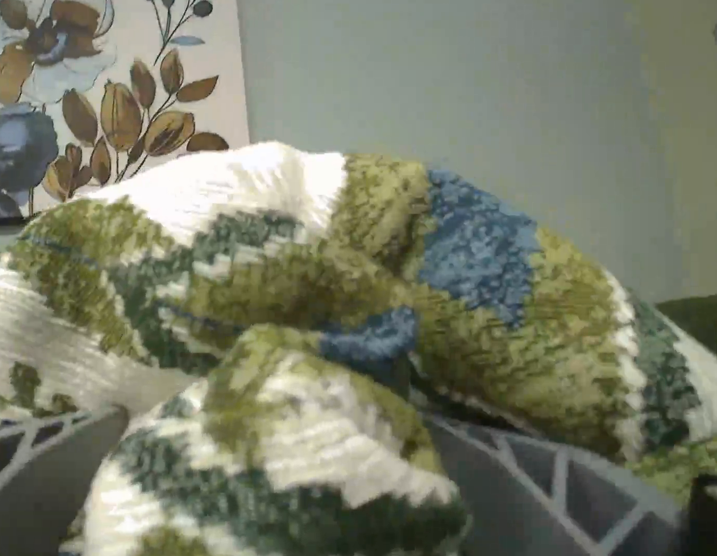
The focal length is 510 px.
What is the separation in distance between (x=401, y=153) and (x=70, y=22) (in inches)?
29.64

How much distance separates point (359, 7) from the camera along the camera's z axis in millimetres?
1158

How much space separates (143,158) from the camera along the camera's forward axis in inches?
36.03

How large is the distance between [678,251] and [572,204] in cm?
41.1

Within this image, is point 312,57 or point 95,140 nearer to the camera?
point 95,140

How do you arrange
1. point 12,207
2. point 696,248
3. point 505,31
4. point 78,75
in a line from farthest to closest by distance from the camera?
point 696,248 → point 505,31 → point 78,75 → point 12,207

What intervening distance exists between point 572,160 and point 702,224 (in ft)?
1.36

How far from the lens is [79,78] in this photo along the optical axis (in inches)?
34.50

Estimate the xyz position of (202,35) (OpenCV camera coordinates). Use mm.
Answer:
(-307, -502, 978)

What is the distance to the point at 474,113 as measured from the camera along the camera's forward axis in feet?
4.10

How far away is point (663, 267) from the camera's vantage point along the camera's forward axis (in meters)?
1.45

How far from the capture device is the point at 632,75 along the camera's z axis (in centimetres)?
148.5

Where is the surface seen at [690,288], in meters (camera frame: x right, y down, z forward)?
(0.936, 0.029, 1.441)

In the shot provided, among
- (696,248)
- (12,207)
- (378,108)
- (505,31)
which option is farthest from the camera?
(696,248)

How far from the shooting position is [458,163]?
121.9cm

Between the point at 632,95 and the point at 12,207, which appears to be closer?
the point at 12,207

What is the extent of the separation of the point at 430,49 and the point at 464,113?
0.17 m

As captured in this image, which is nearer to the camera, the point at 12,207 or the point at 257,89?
the point at 12,207

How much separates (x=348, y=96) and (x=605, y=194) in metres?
0.74

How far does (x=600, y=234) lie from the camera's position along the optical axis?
1.37 metres

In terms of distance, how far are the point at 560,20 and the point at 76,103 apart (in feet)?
4.19

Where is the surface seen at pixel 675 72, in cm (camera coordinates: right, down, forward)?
(90.4, -57.1, 140.4)

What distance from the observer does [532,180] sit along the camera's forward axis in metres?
1.30
